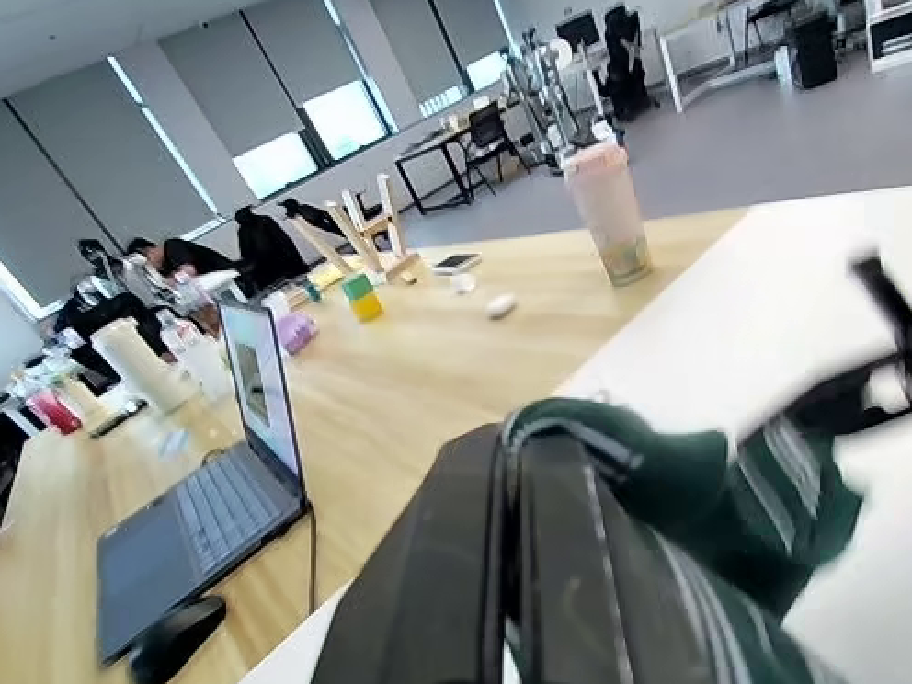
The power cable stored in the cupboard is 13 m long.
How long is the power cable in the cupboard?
13 m
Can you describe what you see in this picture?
A tilted view of an office-like room shows a wooden table with a laptop, a mouse, a tumbler and other small items, with a dark gripper and striped green cloth in front.
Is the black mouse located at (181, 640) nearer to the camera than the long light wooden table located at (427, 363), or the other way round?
the black mouse
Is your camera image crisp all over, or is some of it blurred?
Some of it is blurred.
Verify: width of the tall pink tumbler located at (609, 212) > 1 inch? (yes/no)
yes
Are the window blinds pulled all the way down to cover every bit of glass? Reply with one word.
No
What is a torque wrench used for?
It tightens bolts or nuts to a set torque.
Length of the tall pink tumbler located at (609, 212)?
7.1 inches
